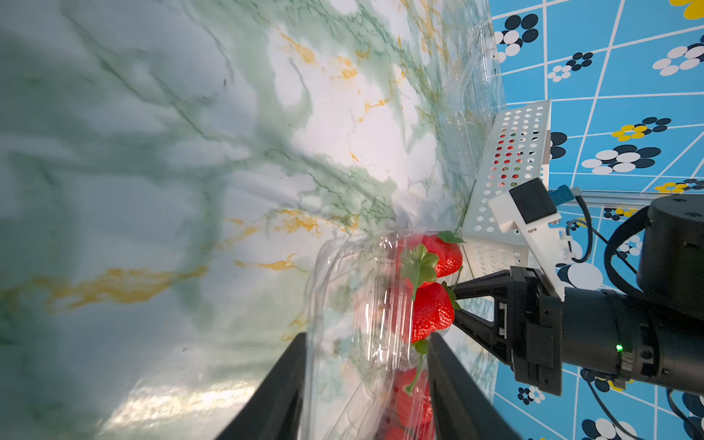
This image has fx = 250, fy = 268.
How deep is the red strawberry at <433, 312> relative to the fingertips, in the gripper's pointing direction in cm? Digits only. -> 8.3
Is the red strawberry at <433, 312> on the gripper's line, within 5 cm? -> No
